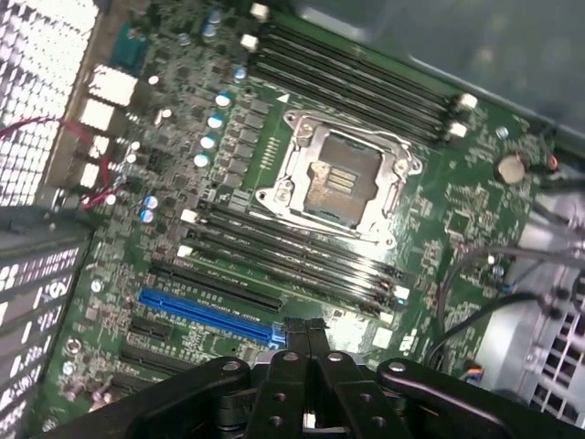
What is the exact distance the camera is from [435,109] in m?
0.247

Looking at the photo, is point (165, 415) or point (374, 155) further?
point (374, 155)

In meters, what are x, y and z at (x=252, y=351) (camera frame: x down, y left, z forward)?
(0.089, 0.027, 0.249)

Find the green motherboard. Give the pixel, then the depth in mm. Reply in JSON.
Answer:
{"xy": [440, 197], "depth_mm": 256}

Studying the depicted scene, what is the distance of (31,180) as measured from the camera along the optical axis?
0.609 ft

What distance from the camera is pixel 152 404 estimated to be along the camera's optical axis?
81 mm

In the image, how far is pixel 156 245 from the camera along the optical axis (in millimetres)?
238

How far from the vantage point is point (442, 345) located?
0.256 metres

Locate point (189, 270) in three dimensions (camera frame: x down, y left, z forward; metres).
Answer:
(0.031, 0.068, 0.241)

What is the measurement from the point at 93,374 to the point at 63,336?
0.033 meters

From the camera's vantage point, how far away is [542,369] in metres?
0.278

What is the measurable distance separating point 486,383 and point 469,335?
50 millimetres

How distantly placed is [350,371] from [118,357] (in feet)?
0.648

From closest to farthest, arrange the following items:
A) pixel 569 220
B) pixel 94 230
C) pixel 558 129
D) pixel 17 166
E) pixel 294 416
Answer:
pixel 294 416, pixel 17 166, pixel 94 230, pixel 558 129, pixel 569 220

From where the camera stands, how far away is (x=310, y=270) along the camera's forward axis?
0.248 meters

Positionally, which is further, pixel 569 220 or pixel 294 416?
pixel 569 220

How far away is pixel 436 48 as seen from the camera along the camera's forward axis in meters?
0.223

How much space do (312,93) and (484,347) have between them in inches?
9.06
